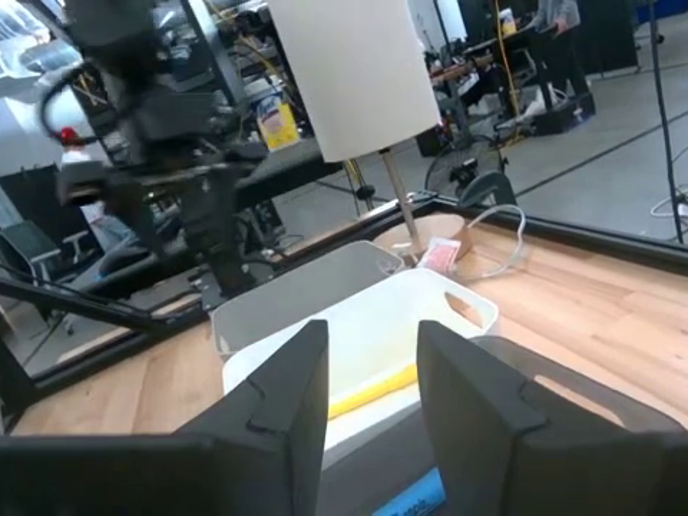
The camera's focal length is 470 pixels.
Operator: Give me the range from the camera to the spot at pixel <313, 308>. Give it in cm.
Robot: 53.3 cm
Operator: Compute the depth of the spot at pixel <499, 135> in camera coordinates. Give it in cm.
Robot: 421.1 cm
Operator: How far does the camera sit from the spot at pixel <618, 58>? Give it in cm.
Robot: 481.3 cm
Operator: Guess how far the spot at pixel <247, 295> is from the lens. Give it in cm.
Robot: 51.8 cm
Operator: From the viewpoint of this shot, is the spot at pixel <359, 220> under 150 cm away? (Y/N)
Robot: Y
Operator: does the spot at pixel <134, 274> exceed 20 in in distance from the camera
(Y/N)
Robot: Y
